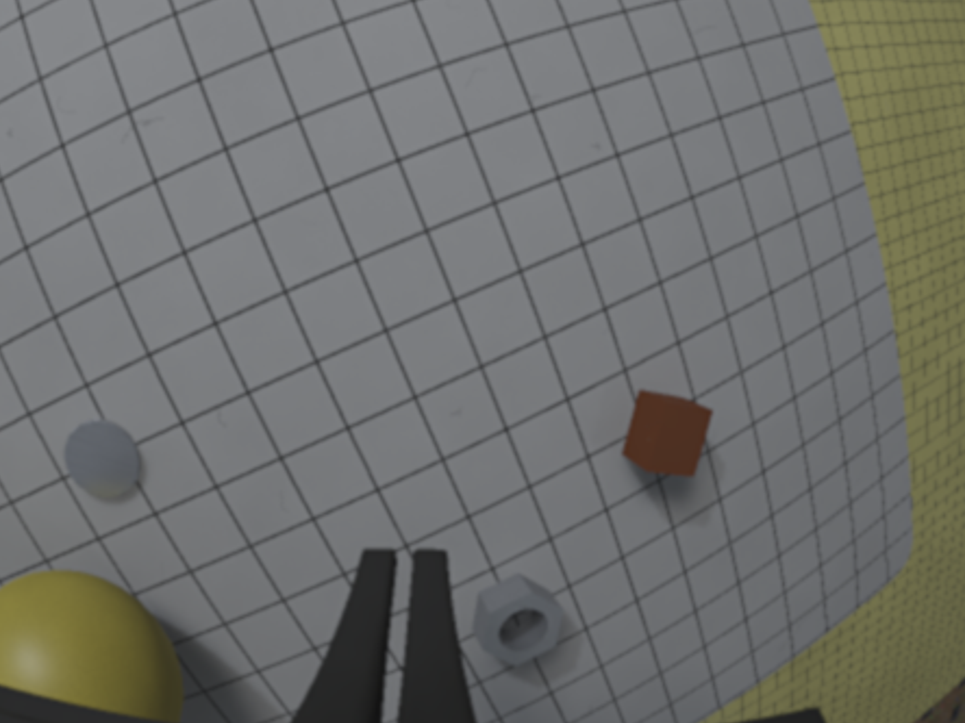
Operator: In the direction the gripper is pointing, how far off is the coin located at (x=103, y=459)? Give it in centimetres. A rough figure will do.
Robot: Roughly 5 cm.
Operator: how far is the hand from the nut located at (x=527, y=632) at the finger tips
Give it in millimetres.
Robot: Roughly 113 mm.
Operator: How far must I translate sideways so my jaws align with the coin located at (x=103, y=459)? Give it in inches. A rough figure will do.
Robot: Left: 4 in.
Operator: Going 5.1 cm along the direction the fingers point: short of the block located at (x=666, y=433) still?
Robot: Yes.
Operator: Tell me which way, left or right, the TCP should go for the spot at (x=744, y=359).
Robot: Right.
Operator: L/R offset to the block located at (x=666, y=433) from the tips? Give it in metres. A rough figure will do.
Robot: Right: 0.07 m.
